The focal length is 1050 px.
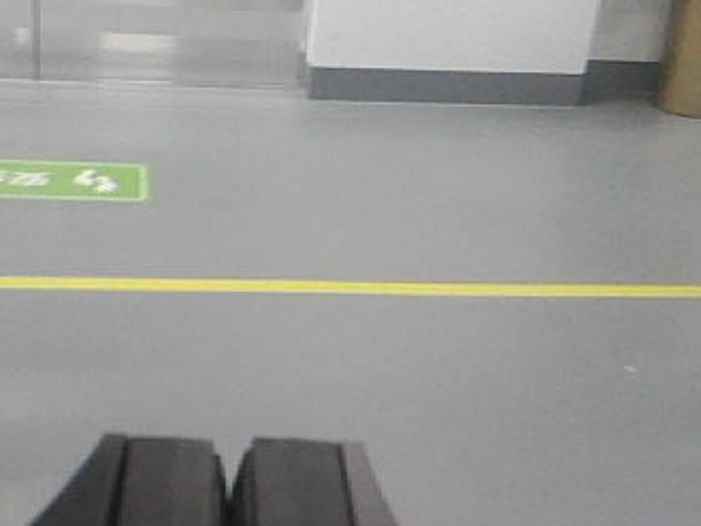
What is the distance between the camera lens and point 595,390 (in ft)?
6.663

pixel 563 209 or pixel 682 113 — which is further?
pixel 682 113

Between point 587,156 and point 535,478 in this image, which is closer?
point 535,478

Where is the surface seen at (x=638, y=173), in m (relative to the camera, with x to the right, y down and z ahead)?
(0.834, -0.262, 3.254)

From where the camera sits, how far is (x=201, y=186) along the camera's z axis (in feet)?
9.319

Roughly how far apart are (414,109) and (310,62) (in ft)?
1.313

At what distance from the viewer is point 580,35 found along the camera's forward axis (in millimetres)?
3794

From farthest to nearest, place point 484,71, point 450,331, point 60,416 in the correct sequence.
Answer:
1. point 484,71
2. point 450,331
3. point 60,416

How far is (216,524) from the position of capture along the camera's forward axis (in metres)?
0.104

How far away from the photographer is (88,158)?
2967 millimetres

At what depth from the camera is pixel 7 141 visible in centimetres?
303.1

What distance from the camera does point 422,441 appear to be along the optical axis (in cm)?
179.5

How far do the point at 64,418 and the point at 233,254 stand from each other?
2.617ft

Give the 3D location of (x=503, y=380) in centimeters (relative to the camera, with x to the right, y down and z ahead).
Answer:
(28.4, 22.0, 202.6)

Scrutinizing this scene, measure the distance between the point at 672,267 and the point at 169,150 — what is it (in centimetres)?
141.2

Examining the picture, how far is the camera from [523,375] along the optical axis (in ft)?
6.734

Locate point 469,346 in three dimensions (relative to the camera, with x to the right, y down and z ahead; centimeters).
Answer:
(23.5, 16.6, 214.2)

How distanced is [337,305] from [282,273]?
186mm

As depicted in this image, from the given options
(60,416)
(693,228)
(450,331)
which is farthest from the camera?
(693,228)

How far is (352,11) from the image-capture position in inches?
141.80

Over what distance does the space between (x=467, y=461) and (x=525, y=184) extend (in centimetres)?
145.8

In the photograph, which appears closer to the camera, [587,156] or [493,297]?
[493,297]

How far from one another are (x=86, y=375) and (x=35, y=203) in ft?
2.941
